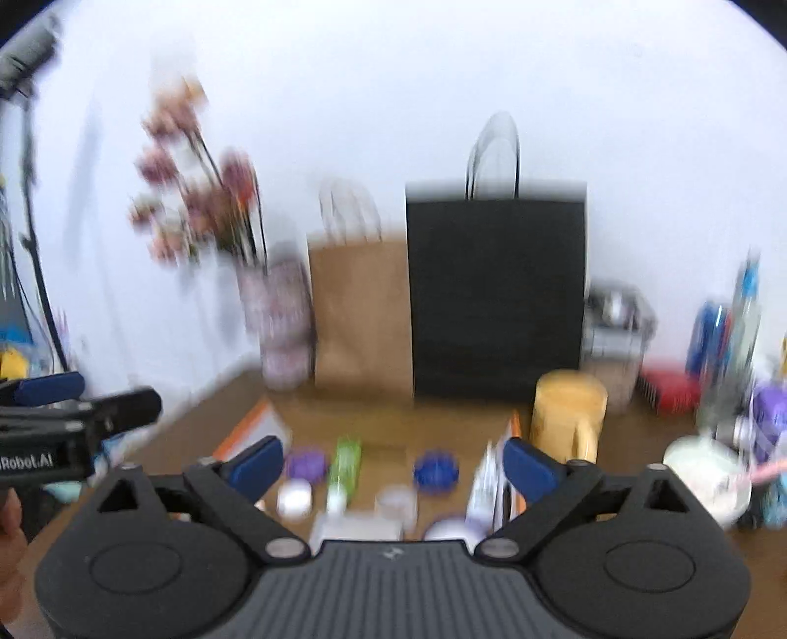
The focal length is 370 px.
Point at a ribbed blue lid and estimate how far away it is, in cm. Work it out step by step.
Position in the image: (436, 470)
Opposite edges: (412, 473), (459, 473)
Apparent span = 459 - 412 = 47 px
True span: about 5.4 cm
Distance = focal length * true span / apparent span = 370 * 5.4 / 47 = 42.5 cm
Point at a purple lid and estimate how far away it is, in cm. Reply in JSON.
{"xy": [306, 464], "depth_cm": 43.6}
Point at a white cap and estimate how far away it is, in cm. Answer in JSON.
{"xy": [295, 497], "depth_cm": 38.8}
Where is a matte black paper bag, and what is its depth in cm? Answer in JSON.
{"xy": [497, 289], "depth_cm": 48.6}
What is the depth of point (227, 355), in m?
0.888
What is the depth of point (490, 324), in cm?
50.8
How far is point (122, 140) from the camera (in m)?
0.719
